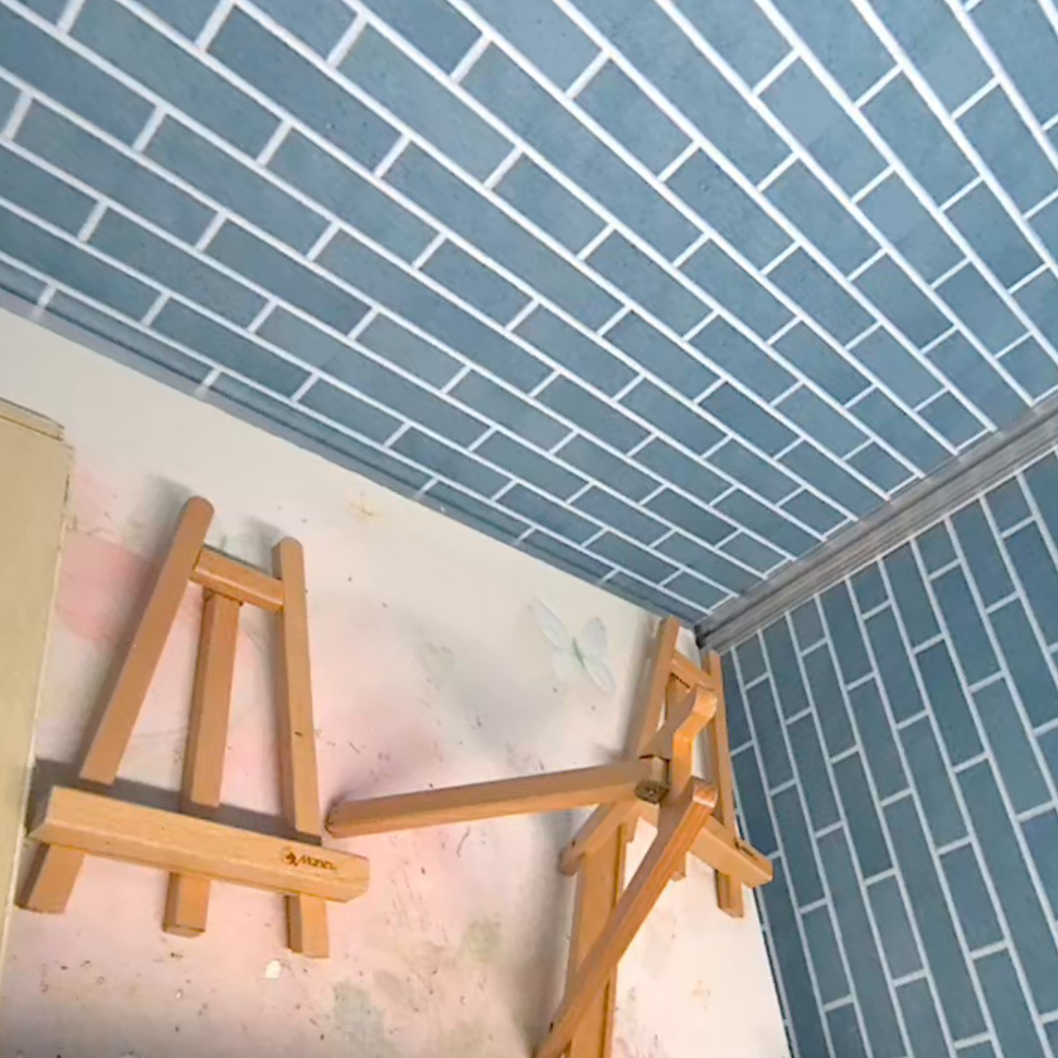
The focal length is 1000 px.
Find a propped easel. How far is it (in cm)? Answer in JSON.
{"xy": [81, 824], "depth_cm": 51.7}
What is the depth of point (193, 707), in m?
0.64
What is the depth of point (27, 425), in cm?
63.3
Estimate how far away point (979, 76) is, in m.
0.68
